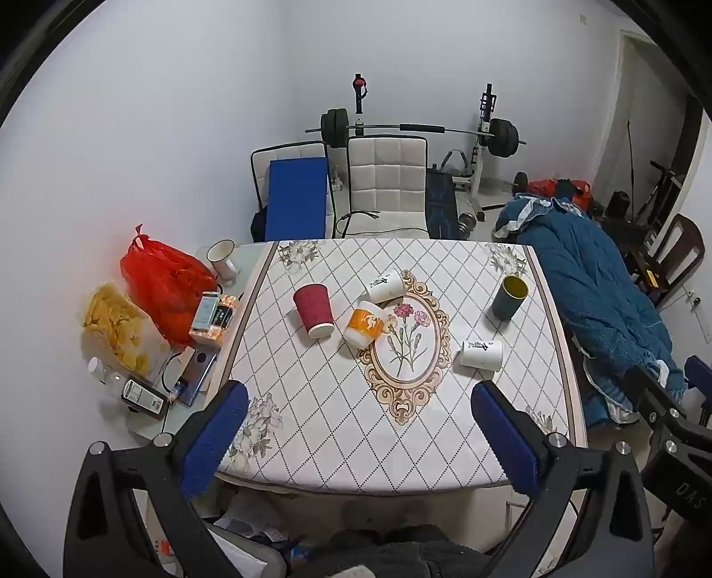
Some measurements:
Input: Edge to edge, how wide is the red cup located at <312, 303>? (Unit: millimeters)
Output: 72
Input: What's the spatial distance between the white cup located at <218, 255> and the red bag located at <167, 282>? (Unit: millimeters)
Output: 204
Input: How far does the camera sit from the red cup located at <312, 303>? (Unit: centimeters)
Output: 61.9
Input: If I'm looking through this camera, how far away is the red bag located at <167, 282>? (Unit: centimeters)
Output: 58.5
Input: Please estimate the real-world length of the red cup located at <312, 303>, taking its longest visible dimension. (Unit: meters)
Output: 0.126
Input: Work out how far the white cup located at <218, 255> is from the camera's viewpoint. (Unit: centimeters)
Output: 75.5
